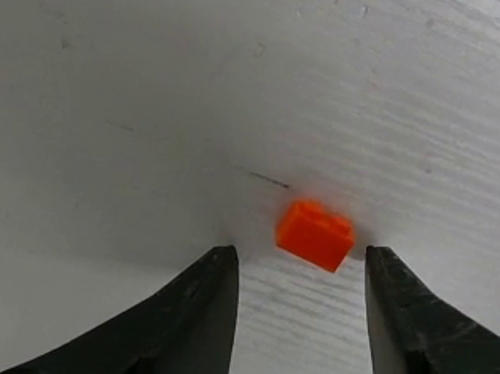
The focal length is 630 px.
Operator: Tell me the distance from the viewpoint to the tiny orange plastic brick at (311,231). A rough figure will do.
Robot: 14 cm
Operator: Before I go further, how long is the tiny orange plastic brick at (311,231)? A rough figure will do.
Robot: 2 cm
